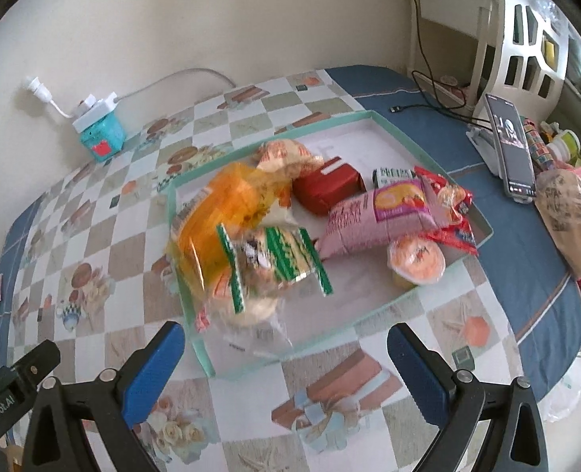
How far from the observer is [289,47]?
411 millimetres

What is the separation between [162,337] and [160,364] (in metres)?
0.01

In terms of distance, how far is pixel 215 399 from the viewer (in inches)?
6.39

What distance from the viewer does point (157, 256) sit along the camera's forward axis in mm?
247

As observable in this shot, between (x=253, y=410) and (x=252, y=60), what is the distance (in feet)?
1.90

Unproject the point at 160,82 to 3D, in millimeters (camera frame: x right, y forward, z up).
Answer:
(-268, 385, 329)

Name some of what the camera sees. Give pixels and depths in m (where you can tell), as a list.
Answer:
- brown bagged loaf [570, 218]
- shallow green-rimmed tray [379, 117]: 0.290 m
- propped phone [512, 146]

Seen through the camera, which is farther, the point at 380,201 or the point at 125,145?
the point at 125,145

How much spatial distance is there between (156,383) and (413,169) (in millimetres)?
314

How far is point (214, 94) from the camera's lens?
1.449 ft

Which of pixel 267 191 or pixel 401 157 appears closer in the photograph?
pixel 267 191

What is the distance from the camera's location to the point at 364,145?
29.9 centimetres

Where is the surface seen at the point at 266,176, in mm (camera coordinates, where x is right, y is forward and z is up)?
(-20, 200, 50)

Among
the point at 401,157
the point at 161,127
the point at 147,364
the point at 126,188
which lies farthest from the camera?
the point at 161,127

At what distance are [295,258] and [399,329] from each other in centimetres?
9.5

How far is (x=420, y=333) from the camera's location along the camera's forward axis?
173 mm

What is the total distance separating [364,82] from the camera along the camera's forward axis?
41.2 centimetres

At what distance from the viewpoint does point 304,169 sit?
22.0 cm
